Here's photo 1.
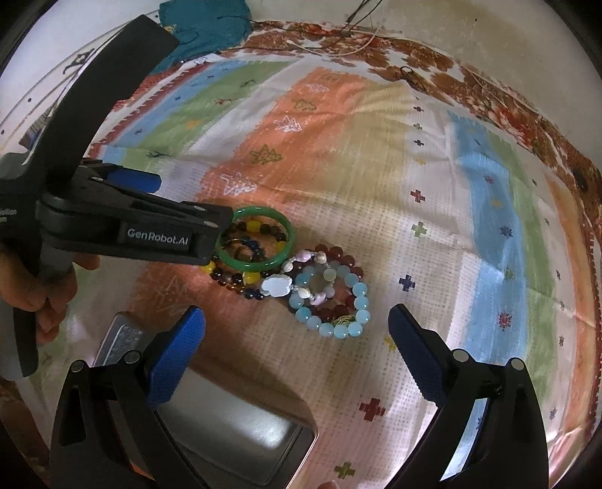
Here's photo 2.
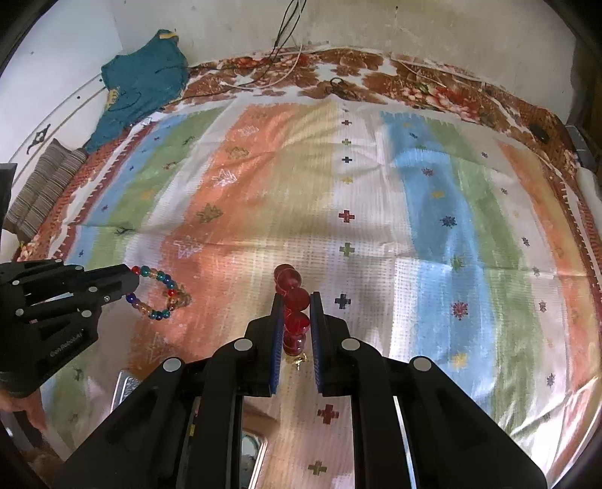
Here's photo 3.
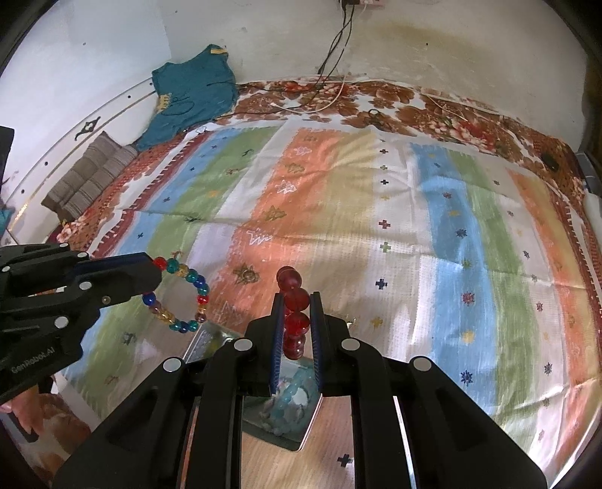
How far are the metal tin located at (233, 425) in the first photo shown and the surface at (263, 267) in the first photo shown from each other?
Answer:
0.131 m.
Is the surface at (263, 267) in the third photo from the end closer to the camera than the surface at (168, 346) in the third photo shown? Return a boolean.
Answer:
True
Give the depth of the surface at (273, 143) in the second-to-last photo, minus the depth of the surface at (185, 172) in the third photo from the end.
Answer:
0.145 m.
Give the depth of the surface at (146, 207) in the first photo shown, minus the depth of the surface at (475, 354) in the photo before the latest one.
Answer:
-0.100 m.
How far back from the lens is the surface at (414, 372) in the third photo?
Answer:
0.060 m.
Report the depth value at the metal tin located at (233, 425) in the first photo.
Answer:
0.132 m.
